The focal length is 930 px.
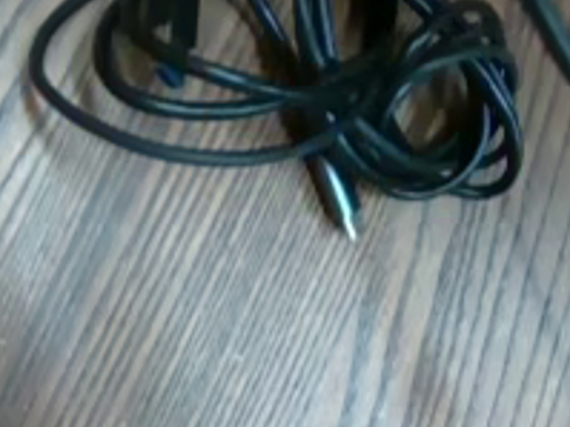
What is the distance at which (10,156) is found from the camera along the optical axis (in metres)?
0.252

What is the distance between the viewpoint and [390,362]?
0.299 metres

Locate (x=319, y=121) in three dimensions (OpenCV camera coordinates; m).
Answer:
(0.010, -0.027, 0.277)

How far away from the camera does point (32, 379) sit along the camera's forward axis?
0.834 ft

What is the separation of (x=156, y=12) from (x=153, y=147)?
1.52 inches

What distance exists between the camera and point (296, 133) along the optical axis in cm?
28.5

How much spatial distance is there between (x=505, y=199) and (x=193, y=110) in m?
0.115

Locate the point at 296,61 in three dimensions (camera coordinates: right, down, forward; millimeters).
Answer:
(3, -46, 280)

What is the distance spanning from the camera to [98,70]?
259mm

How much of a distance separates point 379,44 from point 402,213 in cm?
5.5

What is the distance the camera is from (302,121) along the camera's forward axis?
284mm

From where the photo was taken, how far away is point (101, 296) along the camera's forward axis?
10.31 inches

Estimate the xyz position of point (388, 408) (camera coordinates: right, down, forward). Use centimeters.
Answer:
(3.2, 6.1, 29.9)

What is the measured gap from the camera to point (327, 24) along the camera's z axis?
27.4cm

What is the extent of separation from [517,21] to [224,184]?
0.118 m

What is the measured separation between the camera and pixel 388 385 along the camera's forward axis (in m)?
0.299

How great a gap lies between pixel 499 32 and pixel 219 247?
0.356 ft

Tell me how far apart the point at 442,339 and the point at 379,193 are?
0.171 ft
